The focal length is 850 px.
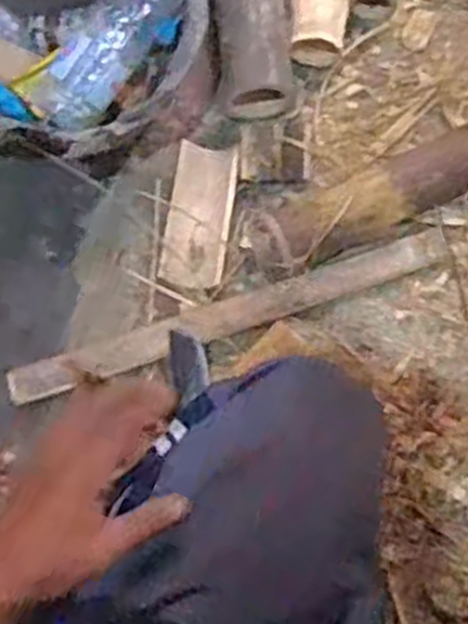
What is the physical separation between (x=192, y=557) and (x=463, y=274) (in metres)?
0.463

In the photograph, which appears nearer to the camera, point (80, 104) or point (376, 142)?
point (80, 104)

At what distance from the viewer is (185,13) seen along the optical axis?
0.850m

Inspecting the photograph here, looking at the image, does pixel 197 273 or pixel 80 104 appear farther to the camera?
pixel 197 273

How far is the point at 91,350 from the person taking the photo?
911 millimetres

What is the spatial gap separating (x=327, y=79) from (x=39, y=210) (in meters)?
0.375

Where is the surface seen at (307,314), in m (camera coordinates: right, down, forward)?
(0.077, 0.000, 0.904)

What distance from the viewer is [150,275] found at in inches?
36.87

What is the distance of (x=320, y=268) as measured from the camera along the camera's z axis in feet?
2.926

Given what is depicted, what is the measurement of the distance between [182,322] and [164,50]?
289 mm

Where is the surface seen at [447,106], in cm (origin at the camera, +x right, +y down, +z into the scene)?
(25.3, -24.5, 99.3)

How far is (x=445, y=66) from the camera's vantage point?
3.329 ft

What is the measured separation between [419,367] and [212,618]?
1.313 ft

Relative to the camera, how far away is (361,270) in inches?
35.98

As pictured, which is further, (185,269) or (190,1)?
(185,269)

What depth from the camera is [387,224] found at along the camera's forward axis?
0.912 m

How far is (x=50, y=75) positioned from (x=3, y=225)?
20.8 centimetres

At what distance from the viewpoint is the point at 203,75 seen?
98.9 cm

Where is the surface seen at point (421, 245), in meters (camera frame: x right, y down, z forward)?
(0.203, -0.075, 0.927)

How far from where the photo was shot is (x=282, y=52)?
0.961 metres

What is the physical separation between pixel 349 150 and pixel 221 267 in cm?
19.7
